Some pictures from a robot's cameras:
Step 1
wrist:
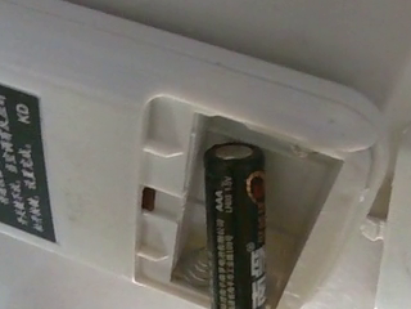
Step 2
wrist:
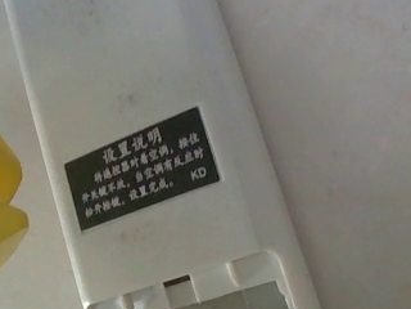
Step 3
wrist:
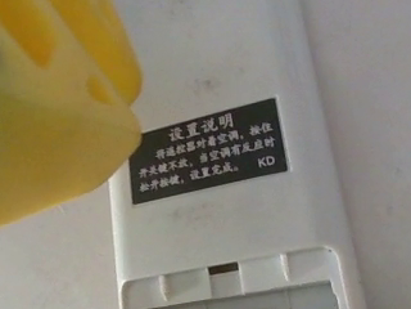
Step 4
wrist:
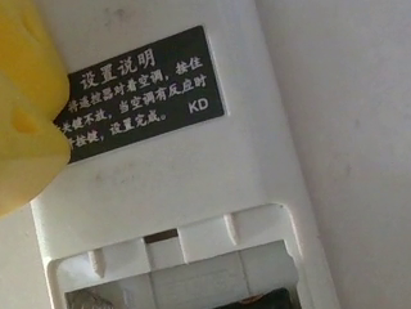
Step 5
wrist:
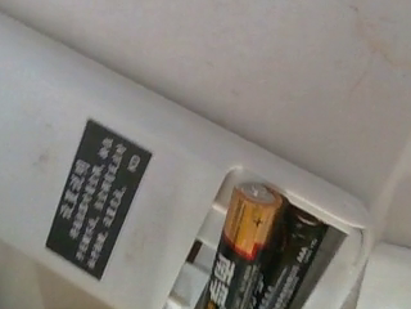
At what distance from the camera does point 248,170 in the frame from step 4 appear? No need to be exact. 0.09 m
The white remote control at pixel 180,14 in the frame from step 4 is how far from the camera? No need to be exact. 0.10 m
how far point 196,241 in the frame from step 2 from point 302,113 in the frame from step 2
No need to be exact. 0.04 m
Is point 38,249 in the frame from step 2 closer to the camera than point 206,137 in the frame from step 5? nope
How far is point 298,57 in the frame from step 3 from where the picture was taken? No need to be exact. 0.12 m
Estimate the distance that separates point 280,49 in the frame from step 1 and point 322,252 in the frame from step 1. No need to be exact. 0.03 m
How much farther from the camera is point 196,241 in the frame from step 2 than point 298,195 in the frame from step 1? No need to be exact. 0.03 m
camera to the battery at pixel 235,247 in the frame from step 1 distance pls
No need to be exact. 0.08 m
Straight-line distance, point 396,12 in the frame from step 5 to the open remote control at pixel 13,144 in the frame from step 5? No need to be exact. 0.09 m
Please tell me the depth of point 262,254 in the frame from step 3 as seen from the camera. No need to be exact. 0.10 m
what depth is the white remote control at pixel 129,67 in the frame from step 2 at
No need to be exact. 0.12 m
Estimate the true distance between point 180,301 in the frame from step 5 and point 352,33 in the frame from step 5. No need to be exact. 0.07 m
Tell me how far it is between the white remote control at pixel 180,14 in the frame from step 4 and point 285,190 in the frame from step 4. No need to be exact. 0.04 m
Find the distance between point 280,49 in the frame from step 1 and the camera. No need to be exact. 0.08 m
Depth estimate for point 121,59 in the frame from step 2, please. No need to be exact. 0.12 m
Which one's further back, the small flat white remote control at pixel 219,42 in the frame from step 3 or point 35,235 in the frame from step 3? point 35,235 in the frame from step 3
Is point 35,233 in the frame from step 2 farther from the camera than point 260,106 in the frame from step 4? yep
